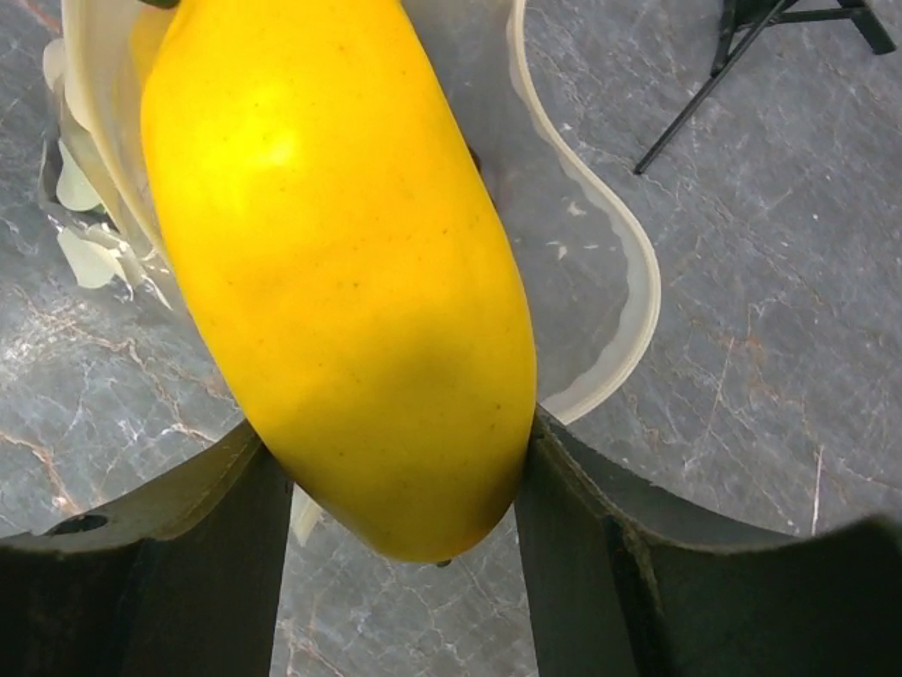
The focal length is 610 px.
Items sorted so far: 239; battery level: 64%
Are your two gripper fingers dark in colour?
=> Yes, they are dark.
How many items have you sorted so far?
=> 239 items
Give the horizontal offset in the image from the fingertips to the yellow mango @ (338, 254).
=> Best guess: 0.9 cm to the left.
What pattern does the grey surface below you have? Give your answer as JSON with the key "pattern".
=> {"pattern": "marble-like, with thin pale and brownish veins"}
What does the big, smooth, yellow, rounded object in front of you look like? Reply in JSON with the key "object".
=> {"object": "a yellow fruit, like a mango"}
